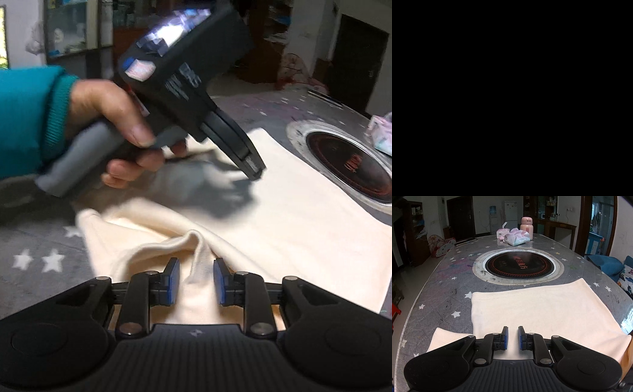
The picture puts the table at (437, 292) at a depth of 10.2 in.
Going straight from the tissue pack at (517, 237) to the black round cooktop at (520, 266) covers 10.1 in.
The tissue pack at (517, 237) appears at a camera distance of 19.6 in.
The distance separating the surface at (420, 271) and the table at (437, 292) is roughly 110.8 in.
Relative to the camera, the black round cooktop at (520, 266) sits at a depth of 13.8 in.
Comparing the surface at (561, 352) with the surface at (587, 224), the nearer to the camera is the surface at (561, 352).
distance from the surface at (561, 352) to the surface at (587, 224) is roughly 105.2 in
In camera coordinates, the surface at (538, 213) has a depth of 126.0 in.
